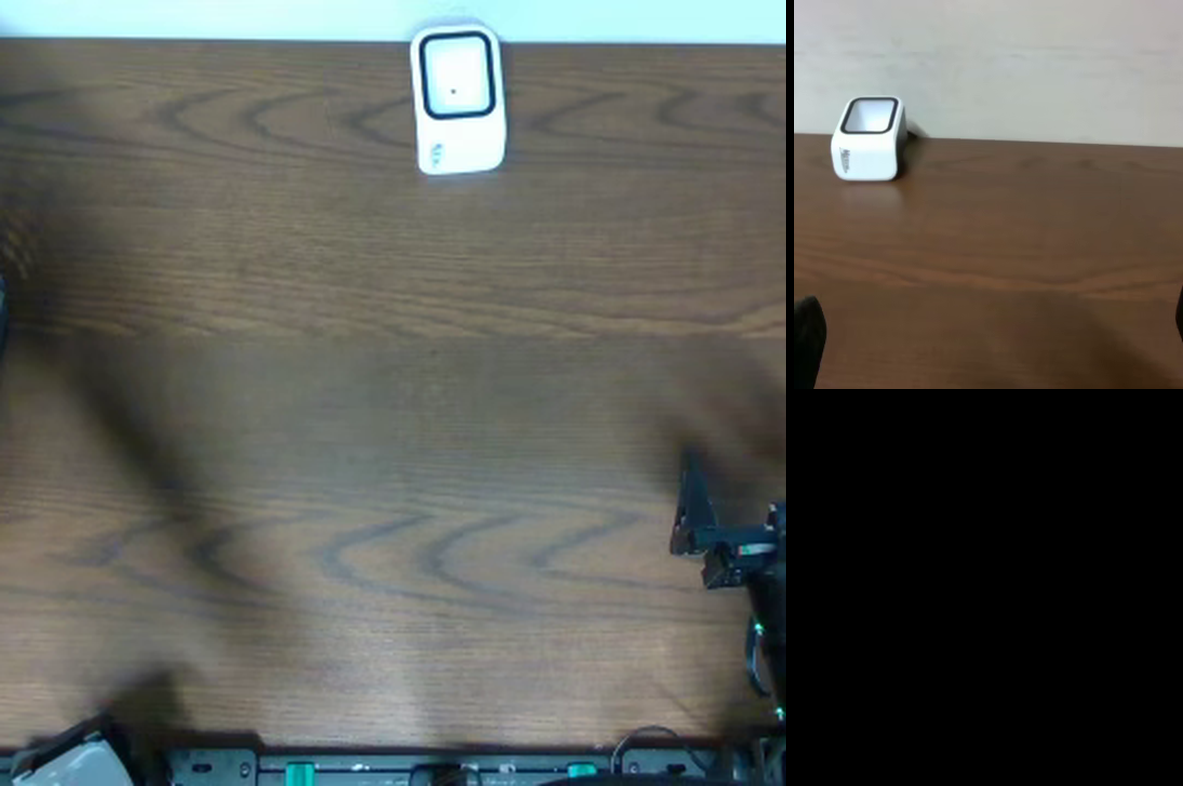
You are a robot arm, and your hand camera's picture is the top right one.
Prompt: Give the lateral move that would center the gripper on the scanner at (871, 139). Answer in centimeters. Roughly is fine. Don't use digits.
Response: Sixteen centimetres left.

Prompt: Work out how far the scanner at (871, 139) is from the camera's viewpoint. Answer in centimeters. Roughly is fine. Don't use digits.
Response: Forty-six centimetres.

